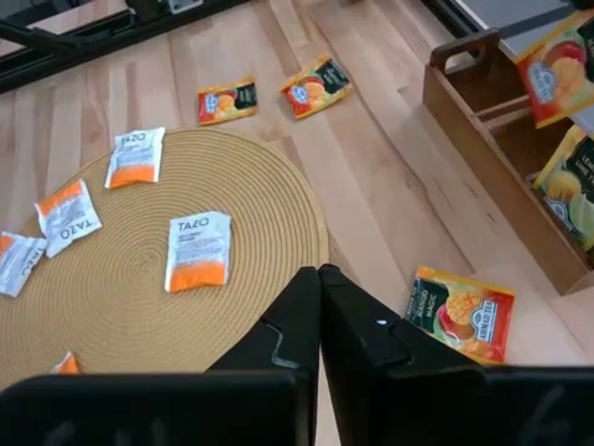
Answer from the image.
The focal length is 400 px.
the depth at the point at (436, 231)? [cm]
The depth is 36 centimeters.
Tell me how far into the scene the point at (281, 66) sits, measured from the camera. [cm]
It's about 52 centimeters away.
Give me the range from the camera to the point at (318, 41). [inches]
21 inches from the camera.
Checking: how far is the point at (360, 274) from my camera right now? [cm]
It's about 35 centimeters away.
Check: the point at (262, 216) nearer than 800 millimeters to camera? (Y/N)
Y
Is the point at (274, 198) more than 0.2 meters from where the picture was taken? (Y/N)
Y
